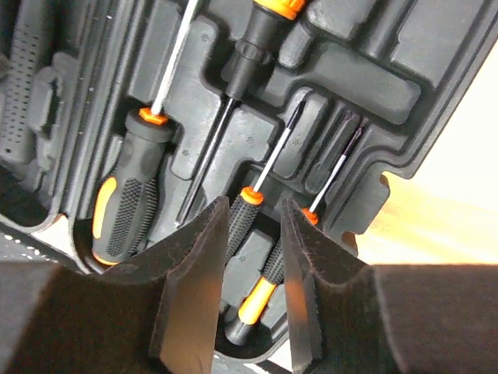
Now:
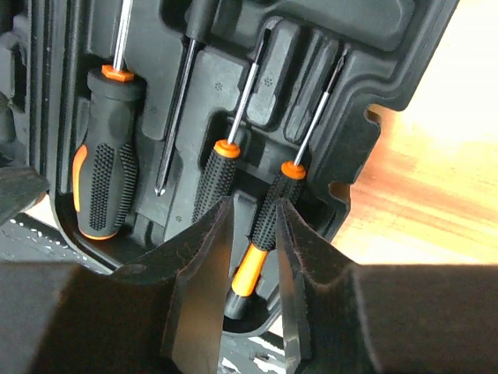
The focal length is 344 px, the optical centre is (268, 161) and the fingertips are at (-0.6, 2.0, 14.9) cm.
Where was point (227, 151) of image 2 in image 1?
[253, 198]
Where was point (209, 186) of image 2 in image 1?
[231, 227]
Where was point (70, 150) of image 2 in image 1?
[96, 180]
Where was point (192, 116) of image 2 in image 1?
[221, 162]
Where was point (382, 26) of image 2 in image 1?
[393, 103]
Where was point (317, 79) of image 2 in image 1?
[337, 143]
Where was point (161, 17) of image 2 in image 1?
[204, 75]
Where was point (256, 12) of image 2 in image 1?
[286, 79]
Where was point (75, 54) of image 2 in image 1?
[117, 96]
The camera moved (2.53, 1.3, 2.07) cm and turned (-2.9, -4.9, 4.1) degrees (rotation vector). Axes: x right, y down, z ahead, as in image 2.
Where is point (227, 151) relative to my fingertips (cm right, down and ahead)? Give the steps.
Same point in image 1: (253, 198)
Lens distortion: small
Corrected for the turn = (253, 198) rotated by (2.9, 4.9, -4.1) degrees = (284, 180)
Shift in x = 284 - 227 = 57 px
Pixels from centre = 284 - 268 = 16 px
Depth = (focal length * move right - pixels from centre * move ahead) / shift = (344 * 2.53 - 16 * 2.07) / 57 = (870.32 - 33.12) / 57 = 837.2 / 57 = 14.7 cm
Right of the camera = (x - centre x) * depth / focal length = (227 - 268) * 14.7 / 344 = -1.8 cm
Down from the camera = (y - centre y) * depth / focal length = (151 - 161) * 14.7 / 344 = -0.4 cm
Offset = (right, down, depth) - fingertips = (-1.8, -0.4, 14.7) - (-0.6, 2.0, 14.9) = (-1.2, -2.4, -0.2) cm
Between the fingers? no
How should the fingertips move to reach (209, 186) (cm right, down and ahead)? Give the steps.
Same point in image 1: (231, 227)
Lens distortion: small
Corrected for the turn = (231, 227) rotated by (2.9, 4.9, -4.1) degrees = (265, 210)
Shift in x = 265 - 209 = 56 px
Pixels from centre = 265 - 268 = -3 px
Depth = (focal length * move right - pixels from centre * move ahead) / shift = (344 * 2.53 - (-3) * 2.07) / 56 = (870.32 - (-6.21)) / 56 = 876.53 / 56 = 15.7 cm
Right of the camera = (x - centre x) * depth / focal length = (209 - 268) * 15.7 / 344 = -2.7 cm
Down from the camera = (y - centre y) * depth / focal length = (186 - 161) * 15.7 / 344 = 1.1 cm
Offset = (right, down, depth) - fingertips = (-2.7, 1.1, 15.7) - (-0.6, 2.0, 14.9) = (-2.1, -0.9, 0.8) cm
Between the fingers? maybe
